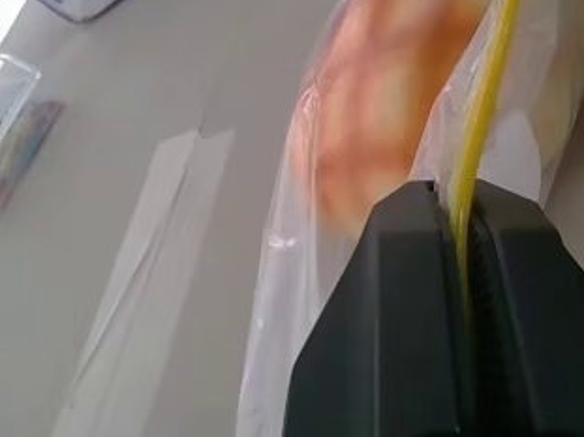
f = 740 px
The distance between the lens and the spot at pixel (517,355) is 2.5 in.
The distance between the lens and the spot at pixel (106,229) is 13.5 in.
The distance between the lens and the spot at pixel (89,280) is 13.0 in.
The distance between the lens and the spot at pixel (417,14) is 6.8 in.
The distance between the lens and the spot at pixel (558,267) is 2.8 in.
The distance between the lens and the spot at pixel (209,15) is 14.9 in.
